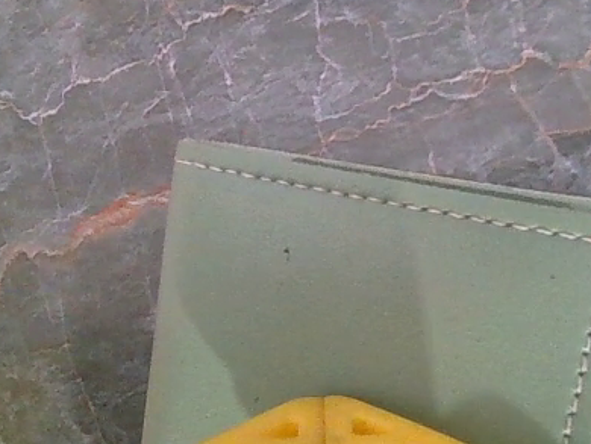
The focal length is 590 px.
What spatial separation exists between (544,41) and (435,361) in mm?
53

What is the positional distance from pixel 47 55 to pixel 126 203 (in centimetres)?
4.1

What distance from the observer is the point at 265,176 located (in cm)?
9.8

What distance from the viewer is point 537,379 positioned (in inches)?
3.26

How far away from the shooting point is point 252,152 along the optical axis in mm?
99

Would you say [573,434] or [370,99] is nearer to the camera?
[573,434]

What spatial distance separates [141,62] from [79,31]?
0.019 m

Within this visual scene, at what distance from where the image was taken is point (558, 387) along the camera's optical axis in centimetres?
8.2

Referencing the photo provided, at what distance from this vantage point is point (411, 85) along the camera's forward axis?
10.1 cm

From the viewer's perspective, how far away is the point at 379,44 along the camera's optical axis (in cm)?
10.3

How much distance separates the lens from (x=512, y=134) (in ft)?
0.308

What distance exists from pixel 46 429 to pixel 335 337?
0.281ft

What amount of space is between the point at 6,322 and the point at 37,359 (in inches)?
0.50

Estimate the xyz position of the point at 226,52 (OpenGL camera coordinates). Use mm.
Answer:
(-14, 34, -117)

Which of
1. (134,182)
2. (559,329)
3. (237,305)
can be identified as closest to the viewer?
(559,329)

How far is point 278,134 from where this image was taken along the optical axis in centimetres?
11.2

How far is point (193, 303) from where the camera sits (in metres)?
0.107

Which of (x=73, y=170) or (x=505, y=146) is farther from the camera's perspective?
(x=73, y=170)

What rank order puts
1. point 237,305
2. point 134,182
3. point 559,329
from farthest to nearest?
point 134,182, point 237,305, point 559,329

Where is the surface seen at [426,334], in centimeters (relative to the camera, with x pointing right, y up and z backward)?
(2.0, -1.7, -8.9)

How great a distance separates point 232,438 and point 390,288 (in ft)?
0.103

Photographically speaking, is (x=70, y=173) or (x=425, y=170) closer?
(x=425, y=170)

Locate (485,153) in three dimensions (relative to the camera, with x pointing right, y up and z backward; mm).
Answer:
(31, 11, -96)
